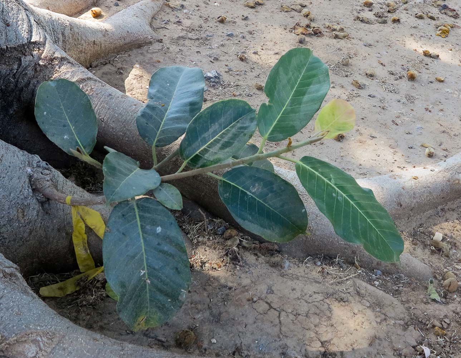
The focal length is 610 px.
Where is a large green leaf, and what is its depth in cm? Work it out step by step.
Location: (145, 263)
Edge pixels: (137, 200), (154, 325)
Span in the image = √((154 - 137)² + (325 - 200)²) = 126 px
True span ≈ 15.9 cm
Depth = focal length · true span / span in the image = 610 · 15.9 / 126 = 77.0 cm
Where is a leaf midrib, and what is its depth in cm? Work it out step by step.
Location: (143, 254)
Edge pixels: (135, 199), (148, 314)
Span in the image = √((148 - 135)² + (314 - 199)²) = 116 px
True span ≈ 14.8 cm
Depth = focal length · true span / span in the image = 610 · 14.8 / 116 = 77.8 cm
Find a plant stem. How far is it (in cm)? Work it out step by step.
Location: (243, 159)
Edge pixels: (162, 180), (328, 132)
Span in the image = √((328 - 162)² + (180 - 132)²) = 173 px
True span ≈ 21.4 cm
Depth = focal length · true span / span in the image = 610 · 21.4 / 173 = 75.5 cm
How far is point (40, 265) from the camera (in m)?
0.995
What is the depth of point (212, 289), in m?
1.025
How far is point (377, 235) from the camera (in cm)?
75.3
